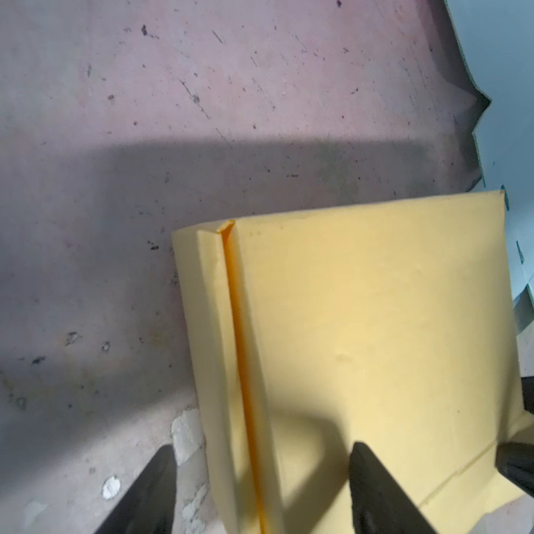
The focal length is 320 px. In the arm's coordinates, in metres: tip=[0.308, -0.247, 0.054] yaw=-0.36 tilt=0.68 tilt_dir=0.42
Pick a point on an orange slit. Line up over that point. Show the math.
Orange slit: at (241, 356)
Spot straight below the gripper: (257, 460)
Offset right in the image ≈ -0.006 m
Offset up in the image ≈ 0.029 m
Image right, in the arm's axes = (cos(yaw), sin(yaw)) = (cos(-0.36), sin(-0.36)) = (0.936, -0.352)
Image up, in the arm's axes = (-sin(yaw), cos(yaw)) = (0.352, 0.936)
Move = offset right × image right + offset up × image up = -0.006 × (0.936, -0.352) + 0.029 × (0.352, 0.936) = (0.005, 0.029) m
New position = tip + move = (0.308, -0.247) + (0.005, 0.029) = (0.313, -0.218) m
Length of the move = √(0.005² + 0.029²) = 0.029 m
Lined up to begin with (within 0.02 m)? 0.029 ≥ 0.02, so no
